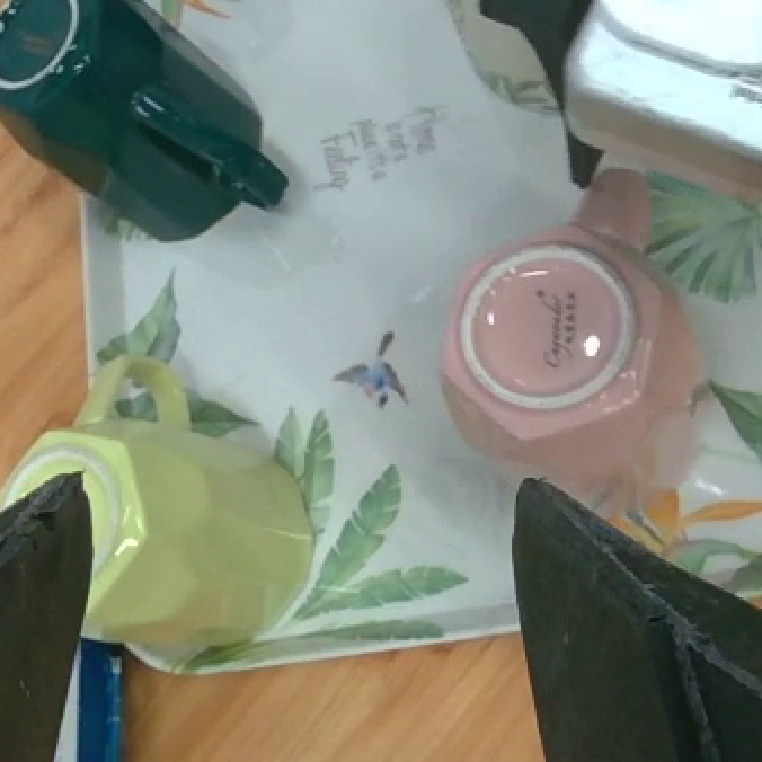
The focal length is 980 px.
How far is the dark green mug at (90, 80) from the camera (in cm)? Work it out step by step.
Actual size: about 12.5 cm
Endpoints: (5, 7), (236, 205)
Size in the image = sqrt((236 - 5)^2 + (205 - 7)^2) = 304 px
Depth = focal length * actual size / size in the image = 980 * 12.5 / 304 = 40.3 cm
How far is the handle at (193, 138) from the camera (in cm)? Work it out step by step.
Actual size: about 7.1 cm
Endpoints: (134, 99), (280, 197)
Size in the image = sqrt((280 - 134)^2 + (197 - 99)^2) = 176 px
Depth = focal length * actual size / size in the image = 980 * 7.1 / 176 = 39.5 cm
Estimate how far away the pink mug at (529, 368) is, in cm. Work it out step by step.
Actual size: about 7.0 cm
Endpoints: (444, 395), (685, 319)
Size in the image = sqrt((685 - 444)^2 + (395 - 319)^2) = 253 px
Depth = focal length * actual size / size in the image = 980 * 7.0 / 253 = 27.1 cm
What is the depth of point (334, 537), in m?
0.40
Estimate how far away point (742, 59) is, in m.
0.15
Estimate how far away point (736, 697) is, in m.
0.07
